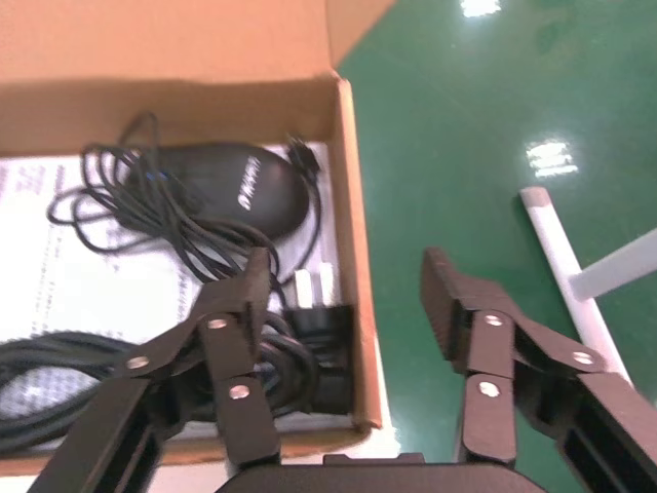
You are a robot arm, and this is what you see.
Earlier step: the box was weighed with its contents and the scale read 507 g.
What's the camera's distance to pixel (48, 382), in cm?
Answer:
22.3cm
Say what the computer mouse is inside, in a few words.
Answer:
An open cardboard box
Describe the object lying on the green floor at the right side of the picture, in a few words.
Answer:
White tube-like bars forming a T shape
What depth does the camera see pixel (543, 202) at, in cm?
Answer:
118.0cm
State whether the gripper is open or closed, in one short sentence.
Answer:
The gripper is open.
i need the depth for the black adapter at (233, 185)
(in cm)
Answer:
24.8cm
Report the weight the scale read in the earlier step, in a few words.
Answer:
507 g
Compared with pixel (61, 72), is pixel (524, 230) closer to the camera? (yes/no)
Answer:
no
